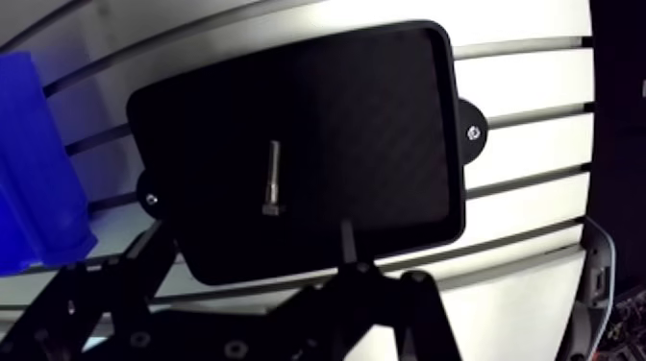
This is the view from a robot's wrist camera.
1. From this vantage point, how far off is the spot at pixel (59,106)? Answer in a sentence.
In camera coordinates, the spot at pixel (59,106) has a depth of 22.0 centimetres.
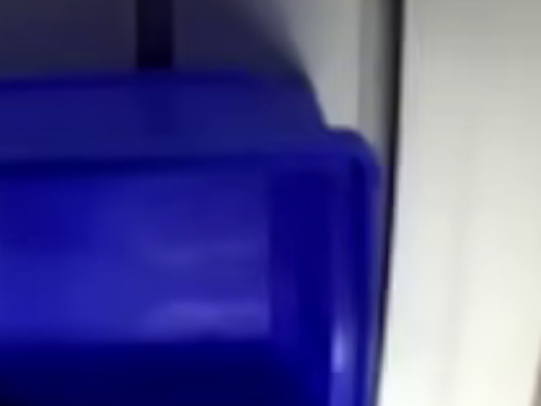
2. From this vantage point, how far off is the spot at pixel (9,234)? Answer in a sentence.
In camera coordinates, the spot at pixel (9,234) has a depth of 22.6 centimetres.
